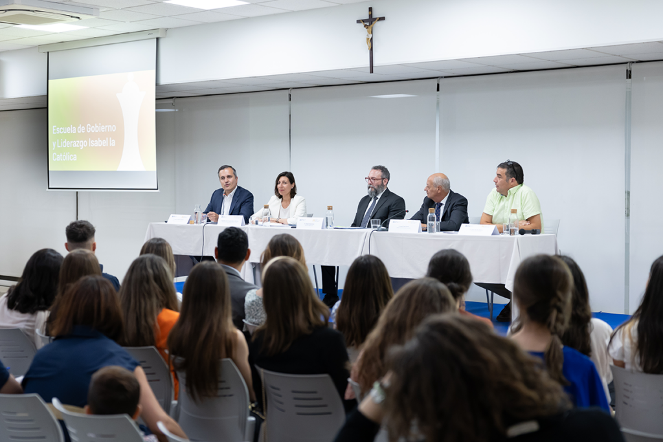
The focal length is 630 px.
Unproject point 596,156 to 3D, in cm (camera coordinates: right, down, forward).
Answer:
(249, -60, 588)

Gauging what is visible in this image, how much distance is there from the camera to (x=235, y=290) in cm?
302

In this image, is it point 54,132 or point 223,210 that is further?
point 54,132

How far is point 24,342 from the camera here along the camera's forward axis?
2807mm

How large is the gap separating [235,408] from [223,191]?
15.6 feet

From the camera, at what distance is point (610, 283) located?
588 cm

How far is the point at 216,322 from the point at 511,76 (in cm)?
494

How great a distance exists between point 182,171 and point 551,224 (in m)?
5.04

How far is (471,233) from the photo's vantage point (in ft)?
15.6

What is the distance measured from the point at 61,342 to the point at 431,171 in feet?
17.3

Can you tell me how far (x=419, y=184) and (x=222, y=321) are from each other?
16.0 ft

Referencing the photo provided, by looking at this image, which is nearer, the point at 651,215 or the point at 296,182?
the point at 651,215

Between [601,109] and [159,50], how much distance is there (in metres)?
4.91

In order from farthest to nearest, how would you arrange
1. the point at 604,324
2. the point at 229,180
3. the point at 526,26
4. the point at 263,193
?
1. the point at 263,193
2. the point at 229,180
3. the point at 526,26
4. the point at 604,324

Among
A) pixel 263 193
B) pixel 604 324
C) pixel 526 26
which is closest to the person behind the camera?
pixel 604 324

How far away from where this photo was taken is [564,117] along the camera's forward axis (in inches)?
236

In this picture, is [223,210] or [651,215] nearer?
[651,215]

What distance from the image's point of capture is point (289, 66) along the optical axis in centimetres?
659

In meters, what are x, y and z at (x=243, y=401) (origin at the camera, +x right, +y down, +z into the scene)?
(-0.30, 0.62, 2.16)

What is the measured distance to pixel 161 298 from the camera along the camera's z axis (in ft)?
8.41

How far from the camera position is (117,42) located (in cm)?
756

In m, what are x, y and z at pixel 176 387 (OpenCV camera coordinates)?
(-0.64, 0.69, 2.58)

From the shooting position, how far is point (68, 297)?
201 centimetres
